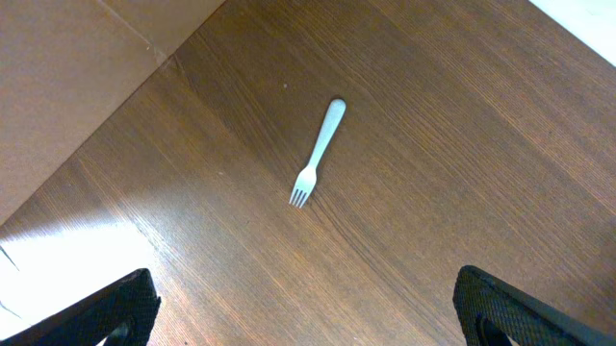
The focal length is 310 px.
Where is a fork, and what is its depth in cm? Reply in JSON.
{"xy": [306, 178], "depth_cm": 43.7}
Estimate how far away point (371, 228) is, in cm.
42.4
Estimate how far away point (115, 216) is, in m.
0.47
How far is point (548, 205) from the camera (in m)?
0.40
